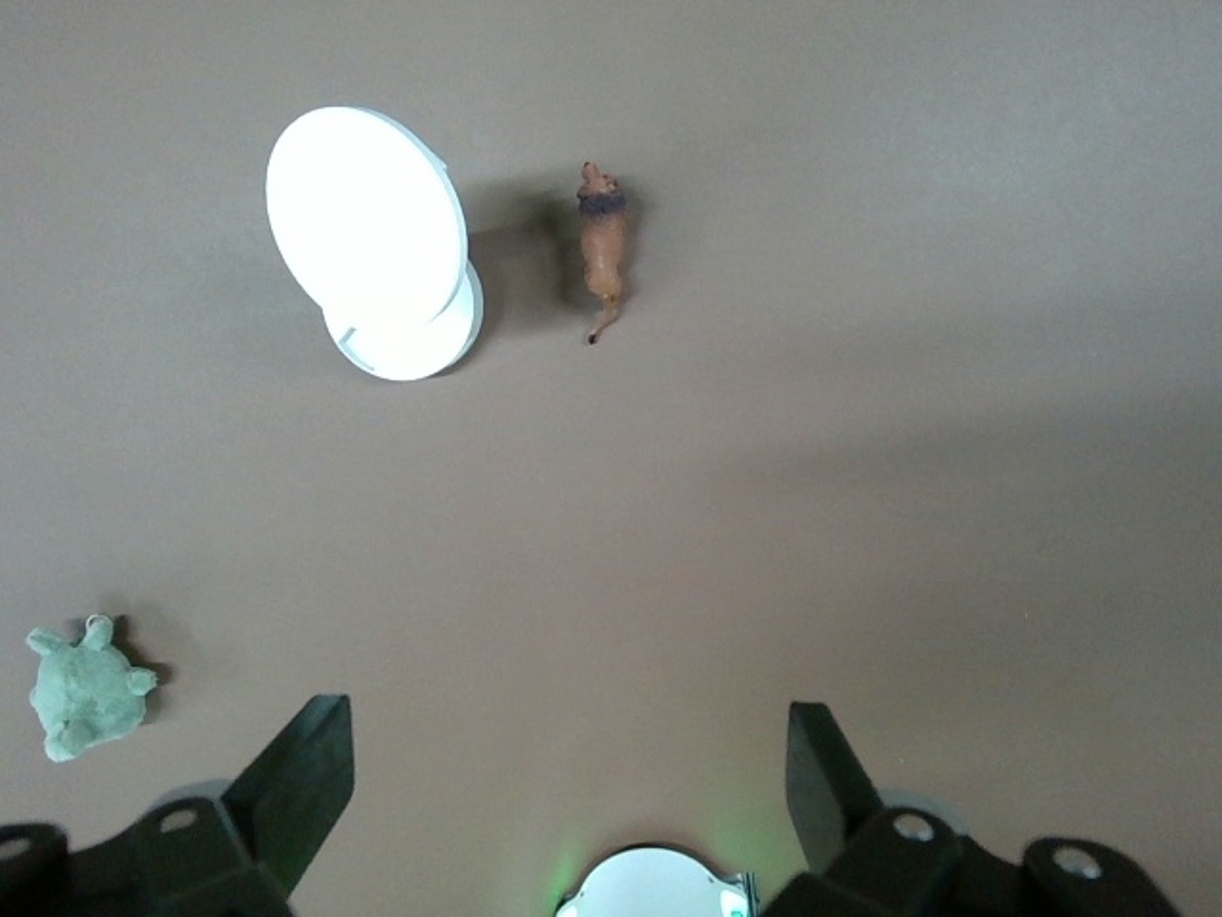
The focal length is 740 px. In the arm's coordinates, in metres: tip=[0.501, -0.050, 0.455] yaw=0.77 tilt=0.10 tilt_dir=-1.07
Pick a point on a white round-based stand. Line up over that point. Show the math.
White round-based stand: pixel (363, 201)
Where the gripper would land: (619, 440)
Error right in the picture ≈ -0.121 m
Error up in the picture ≈ 0.158 m
Picture right, in the arm's axes = (cos(yaw), sin(yaw)) = (cos(0.77), sin(0.77)) = (0.718, 0.696)
Picture up, in the arm's axes = (-sin(yaw), cos(yaw)) = (-0.696, 0.718)
Move = error right · picture right + error up · picture up = -0.121 · (0.718, 0.696) + 0.158 · (-0.696, 0.718) = (-0.197, 0.029) m
New position = tip + move = (0.501, -0.050) + (-0.197, 0.029) = (0.304, -0.021) m
Length of the move = √((-0.197)² + 0.029²) = 0.199 m
Lined up to begin with (within 0.02 m)? 0.199 ≥ 0.02, so no
